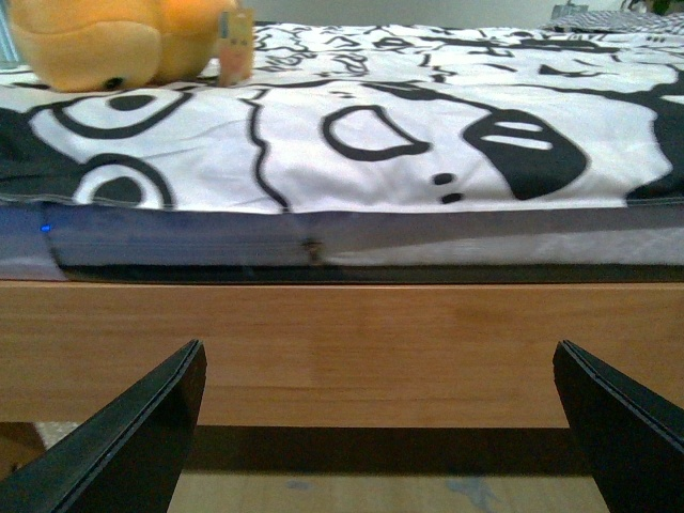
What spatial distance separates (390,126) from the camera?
0.292 meters

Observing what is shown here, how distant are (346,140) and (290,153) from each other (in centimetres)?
3.9

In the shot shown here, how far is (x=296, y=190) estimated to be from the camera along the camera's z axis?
26.7 centimetres

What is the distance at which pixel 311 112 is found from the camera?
301mm

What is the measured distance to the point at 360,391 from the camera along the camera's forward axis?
1.173 ft

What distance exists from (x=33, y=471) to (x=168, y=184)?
0.758 feet

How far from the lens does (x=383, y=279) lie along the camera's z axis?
0.995ft

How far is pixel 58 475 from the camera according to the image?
0.060 metres

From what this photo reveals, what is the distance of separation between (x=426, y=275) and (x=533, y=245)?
0.075 metres

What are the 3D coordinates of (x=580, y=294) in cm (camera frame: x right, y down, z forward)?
(17.1, 2.4, 30.2)

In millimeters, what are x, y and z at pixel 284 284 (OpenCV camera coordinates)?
(-40, 17, 302)

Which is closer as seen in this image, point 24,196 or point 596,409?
point 596,409

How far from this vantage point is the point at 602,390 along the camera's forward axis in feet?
0.268

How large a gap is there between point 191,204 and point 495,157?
0.193 meters

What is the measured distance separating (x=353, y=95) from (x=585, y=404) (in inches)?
11.33

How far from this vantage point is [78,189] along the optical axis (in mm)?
264

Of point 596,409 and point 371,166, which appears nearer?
point 596,409

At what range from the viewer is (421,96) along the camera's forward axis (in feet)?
1.074

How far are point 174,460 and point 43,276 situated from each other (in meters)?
0.282

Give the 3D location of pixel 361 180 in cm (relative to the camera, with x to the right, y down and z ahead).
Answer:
(1.2, -5.0, 26.5)

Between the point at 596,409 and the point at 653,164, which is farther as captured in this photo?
the point at 653,164
